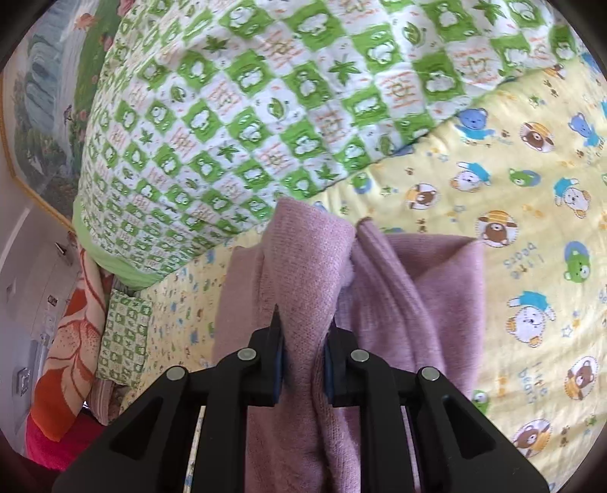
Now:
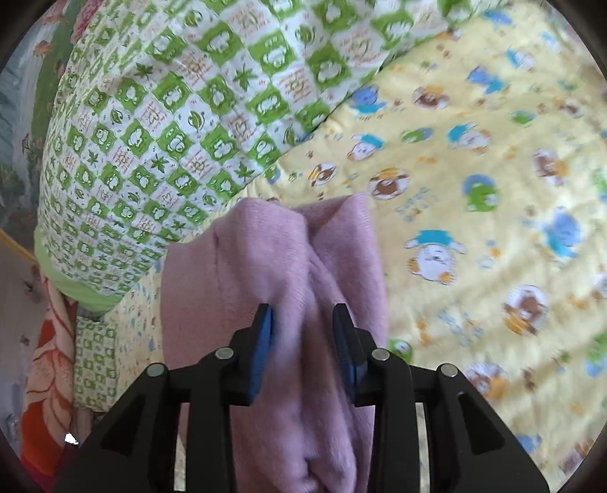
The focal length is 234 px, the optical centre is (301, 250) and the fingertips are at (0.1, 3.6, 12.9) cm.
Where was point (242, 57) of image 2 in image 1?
[343, 46]
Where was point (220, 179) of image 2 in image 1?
[296, 177]
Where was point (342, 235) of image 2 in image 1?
[456, 282]
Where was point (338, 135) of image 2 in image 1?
[443, 156]
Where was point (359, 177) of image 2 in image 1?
[465, 212]
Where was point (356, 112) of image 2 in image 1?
[462, 134]
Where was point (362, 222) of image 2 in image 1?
[478, 273]
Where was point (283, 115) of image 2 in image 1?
[380, 119]
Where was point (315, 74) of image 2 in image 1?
[423, 81]
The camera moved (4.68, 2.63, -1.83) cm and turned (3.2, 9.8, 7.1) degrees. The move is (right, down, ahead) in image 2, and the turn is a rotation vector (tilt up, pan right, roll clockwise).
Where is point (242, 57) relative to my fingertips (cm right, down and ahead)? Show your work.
In image 1: (343, 46)
Lens distortion: too large to triangulate
Depth by eye ≈ 16.5 cm
Right of the camera ≈ -5.7 cm
Down from the camera ≈ -18.9 cm
Offset = (right, down, depth) − fingertips = (-5.7, -18.9, 16.5) − (0.1, 3.6, 12.9) = (-5.8, -22.5, 3.6) cm
Between the fingers? no
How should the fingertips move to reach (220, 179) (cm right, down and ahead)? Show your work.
In image 1: (296, 177)
Lens distortion: too large to triangulate
Depth by eye ≈ 28.9 cm
Right of the camera ≈ -10.8 cm
Down from the camera ≈ -9.5 cm
Offset = (right, down, depth) − fingertips = (-10.8, -9.5, 28.9) − (0.1, 3.6, 12.9) = (-10.9, -13.1, 16.0) cm
Between the fingers? no
